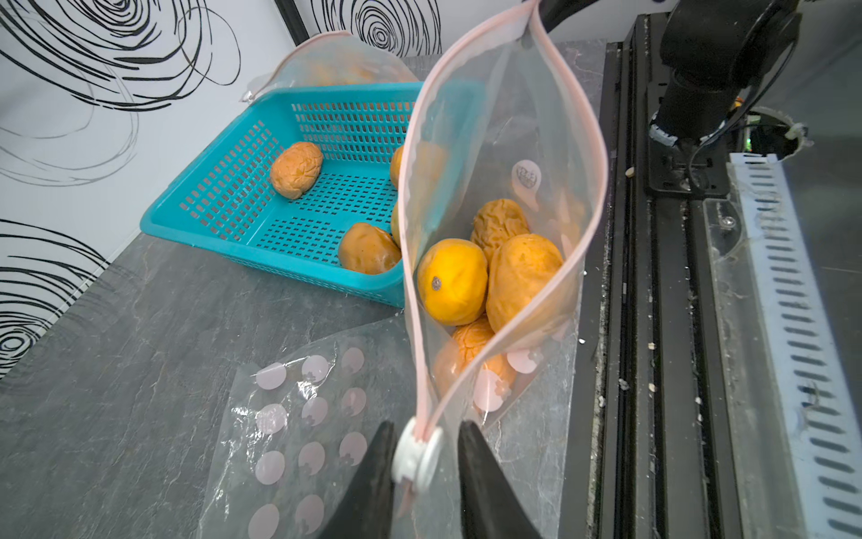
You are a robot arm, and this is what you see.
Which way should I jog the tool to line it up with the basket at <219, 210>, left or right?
Left, judging by the image.
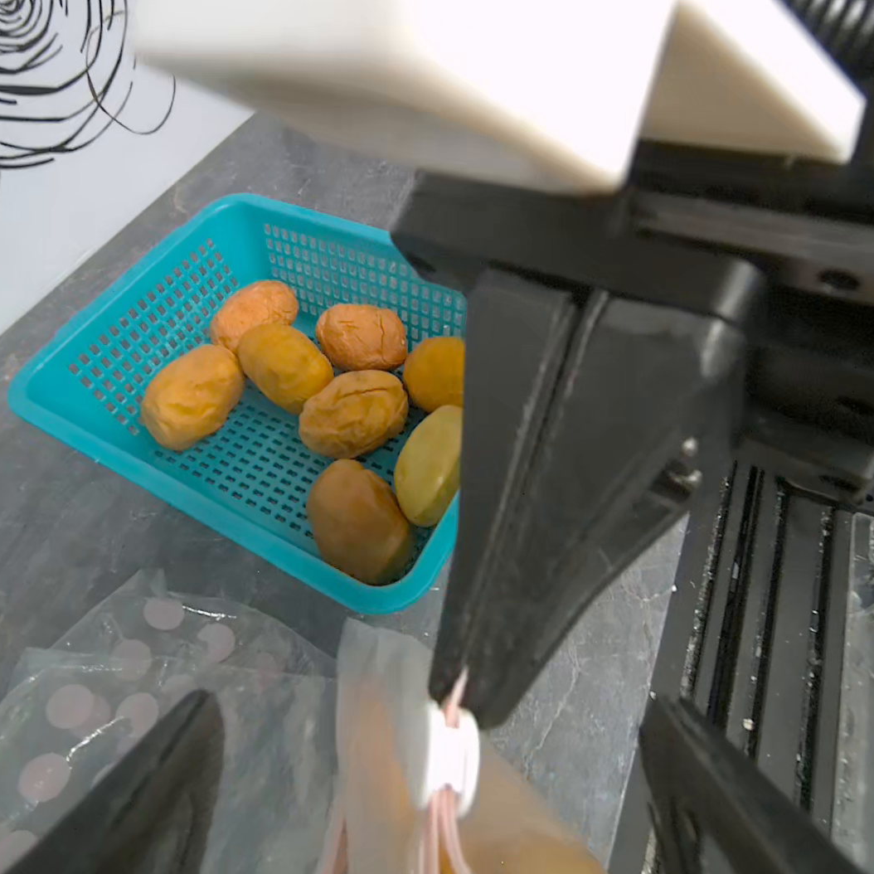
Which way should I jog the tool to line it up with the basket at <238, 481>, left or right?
Left, judging by the image.
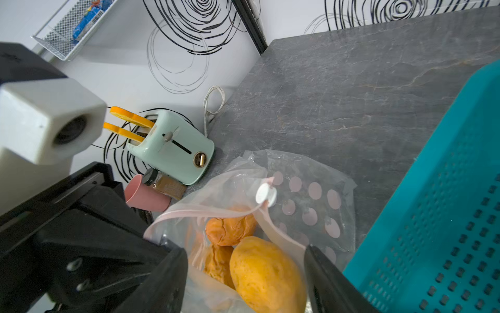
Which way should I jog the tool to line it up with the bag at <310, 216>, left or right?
Right, judging by the image.
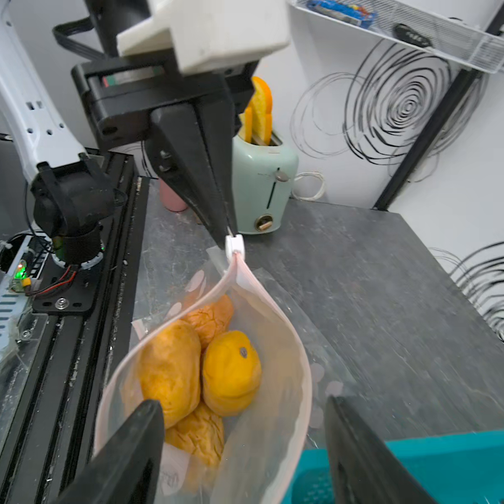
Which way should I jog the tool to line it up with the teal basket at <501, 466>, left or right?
Right, judging by the image.
